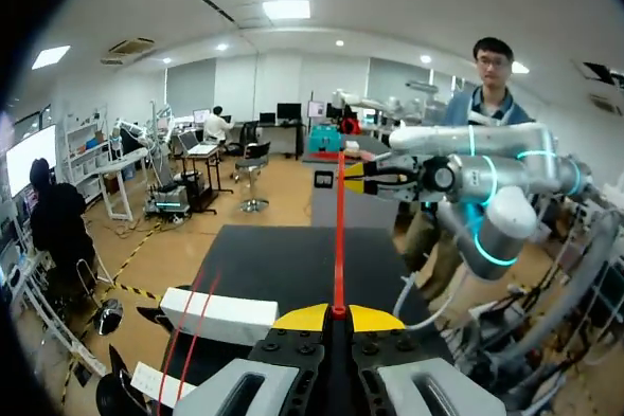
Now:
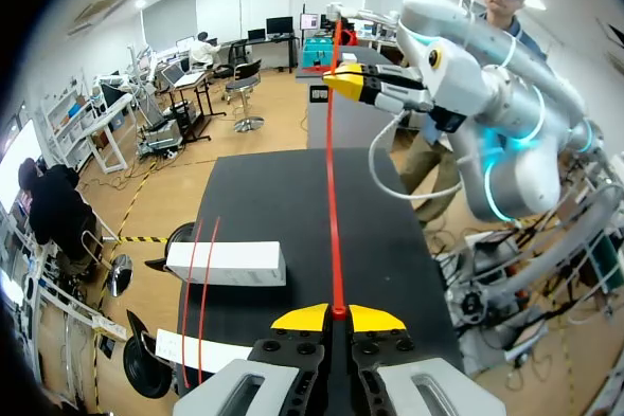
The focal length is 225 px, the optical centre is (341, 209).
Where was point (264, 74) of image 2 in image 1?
[272, 158]
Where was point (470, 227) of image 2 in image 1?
[475, 302]
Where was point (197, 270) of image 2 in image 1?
[190, 317]
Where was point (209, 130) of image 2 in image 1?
[215, 205]
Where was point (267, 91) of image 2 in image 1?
[273, 175]
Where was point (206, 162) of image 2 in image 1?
[209, 234]
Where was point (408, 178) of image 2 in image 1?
[409, 257]
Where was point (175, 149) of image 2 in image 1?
[181, 216]
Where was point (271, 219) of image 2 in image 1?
[271, 286]
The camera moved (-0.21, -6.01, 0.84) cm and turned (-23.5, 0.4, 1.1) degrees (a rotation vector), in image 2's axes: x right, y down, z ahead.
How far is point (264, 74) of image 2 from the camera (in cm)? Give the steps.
In image 1: (272, 158)
Lens distortion: too large to triangulate
Depth by eye ≈ 369.0 cm
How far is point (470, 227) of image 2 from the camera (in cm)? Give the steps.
In image 1: (475, 302)
Lens distortion: too large to triangulate
Depth by eye ≈ 168.4 cm
